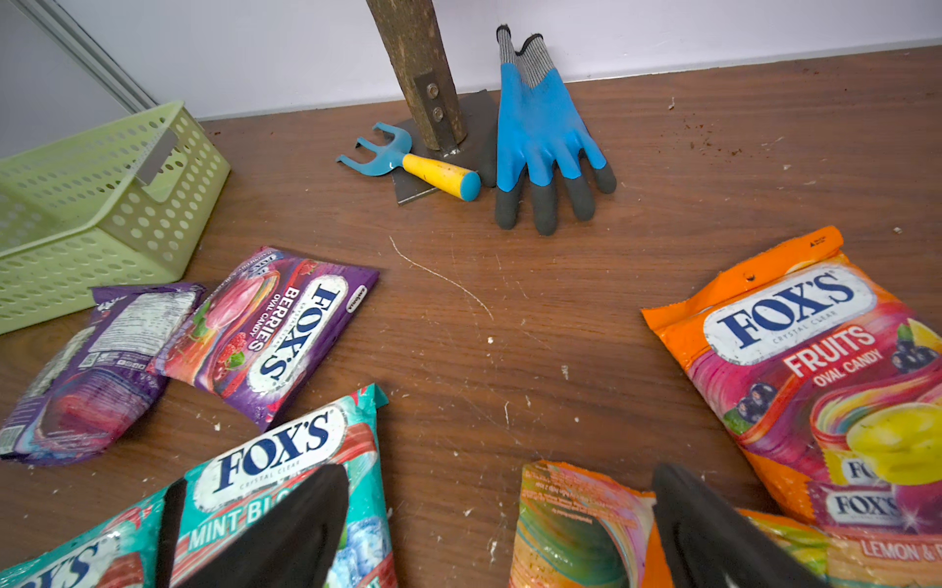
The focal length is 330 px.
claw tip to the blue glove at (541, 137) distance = 30.5 cm.
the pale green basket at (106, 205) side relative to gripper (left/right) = Left.
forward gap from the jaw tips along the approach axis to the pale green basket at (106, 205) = 25.1 cm.
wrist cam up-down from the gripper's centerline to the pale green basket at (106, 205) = 2.0 cm up.
